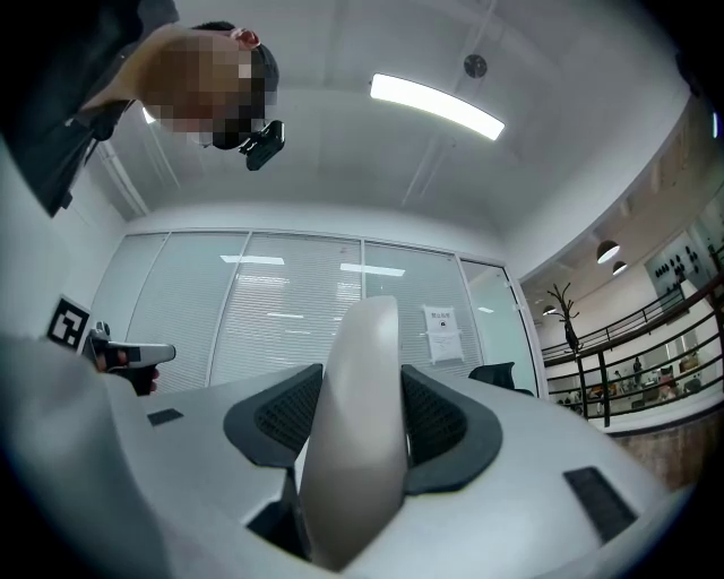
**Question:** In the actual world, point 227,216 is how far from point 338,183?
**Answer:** 1.34 meters

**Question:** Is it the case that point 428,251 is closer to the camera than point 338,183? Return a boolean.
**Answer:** True

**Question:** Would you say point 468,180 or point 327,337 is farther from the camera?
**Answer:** Point 468,180

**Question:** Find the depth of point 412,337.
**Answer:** 1.25 meters

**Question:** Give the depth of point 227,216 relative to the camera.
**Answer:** 1.47 meters

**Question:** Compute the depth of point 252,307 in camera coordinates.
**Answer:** 1.13 meters

